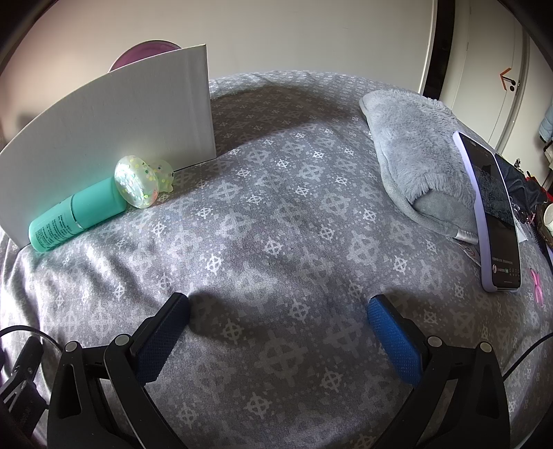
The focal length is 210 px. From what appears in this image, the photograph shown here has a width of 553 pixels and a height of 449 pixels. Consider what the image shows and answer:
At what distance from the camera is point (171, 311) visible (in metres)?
0.09

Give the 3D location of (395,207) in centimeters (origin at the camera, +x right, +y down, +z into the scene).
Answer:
(9.3, -2.0, 15.1)

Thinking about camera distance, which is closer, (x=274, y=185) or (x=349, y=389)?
(x=349, y=389)

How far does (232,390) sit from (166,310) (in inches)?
2.07

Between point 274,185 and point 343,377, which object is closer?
point 343,377

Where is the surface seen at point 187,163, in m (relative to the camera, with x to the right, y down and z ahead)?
(-0.082, -0.063, 0.176)

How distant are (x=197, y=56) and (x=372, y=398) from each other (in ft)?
0.79

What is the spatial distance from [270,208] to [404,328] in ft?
0.37

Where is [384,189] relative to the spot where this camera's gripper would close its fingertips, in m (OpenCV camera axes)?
(0.088, -0.073, 0.032)

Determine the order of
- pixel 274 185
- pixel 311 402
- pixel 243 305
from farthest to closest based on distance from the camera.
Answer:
1. pixel 274 185
2. pixel 243 305
3. pixel 311 402

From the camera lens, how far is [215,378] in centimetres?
8.9

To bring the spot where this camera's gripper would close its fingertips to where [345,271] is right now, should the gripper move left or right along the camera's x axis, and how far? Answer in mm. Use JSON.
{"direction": "right", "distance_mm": 39}

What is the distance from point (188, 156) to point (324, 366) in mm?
190

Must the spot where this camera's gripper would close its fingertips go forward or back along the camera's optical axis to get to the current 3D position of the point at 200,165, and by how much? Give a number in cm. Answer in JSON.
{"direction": "forward", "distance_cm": 4.9}

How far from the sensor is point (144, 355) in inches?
2.41

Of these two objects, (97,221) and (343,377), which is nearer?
(343,377)

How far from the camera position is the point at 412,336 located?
0.07 m

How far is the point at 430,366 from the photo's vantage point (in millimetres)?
48

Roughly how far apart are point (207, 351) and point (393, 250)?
0.429 ft

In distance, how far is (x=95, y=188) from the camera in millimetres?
130

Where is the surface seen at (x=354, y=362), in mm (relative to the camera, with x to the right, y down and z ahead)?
(41, 69, 94)

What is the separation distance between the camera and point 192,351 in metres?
0.10

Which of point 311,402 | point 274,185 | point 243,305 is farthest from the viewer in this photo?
point 274,185

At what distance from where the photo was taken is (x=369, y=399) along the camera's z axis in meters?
0.08

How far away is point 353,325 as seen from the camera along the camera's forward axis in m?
0.11

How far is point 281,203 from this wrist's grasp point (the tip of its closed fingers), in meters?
0.06

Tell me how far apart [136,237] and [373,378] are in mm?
181
